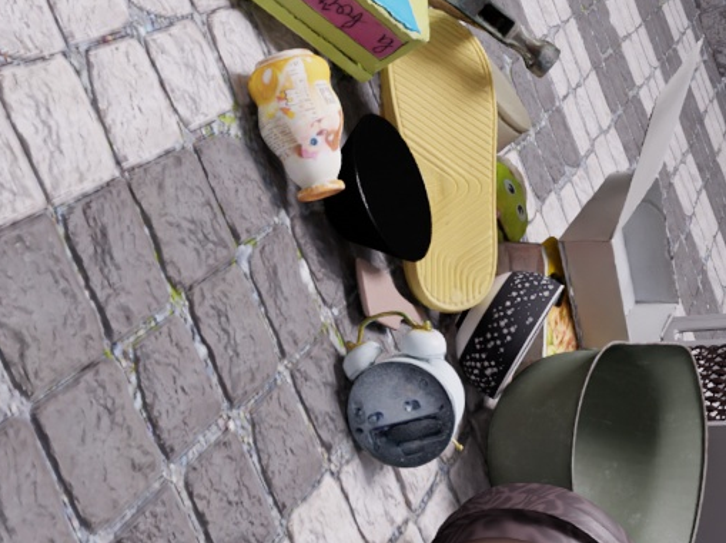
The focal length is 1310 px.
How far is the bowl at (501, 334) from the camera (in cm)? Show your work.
Edges: (535, 272), (467, 385)
Actual size across the line of sight ≈ 11.9 cm
Size in the image = sqrt((535 - 467)^2 + (385 - 272)^2) = 132 px
Distance = focal length * actual size / size in the image = 1310 * 11.9 / 132 = 118.1 cm
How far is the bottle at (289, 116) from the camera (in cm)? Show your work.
Edges: (281, 51), (324, 198)
Actual size across the line of sight ≈ 11.5 cm
Size in the image = sqrt((324 - 281)^2 + (198 - 51)^2) = 153 px
Distance = focal length * actual size / size in the image = 1310 * 11.5 / 153 = 98.5 cm
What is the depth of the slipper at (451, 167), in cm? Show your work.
Edges: (429, 10), (460, 311)
Actual size across the line of sight ≈ 26.5 cm
Size in the image = sqrt((460 - 429)^2 + (311 - 10)^2) = 303 px
Distance = focal length * actual size / size in the image = 1310 * 26.5 / 303 = 114.6 cm
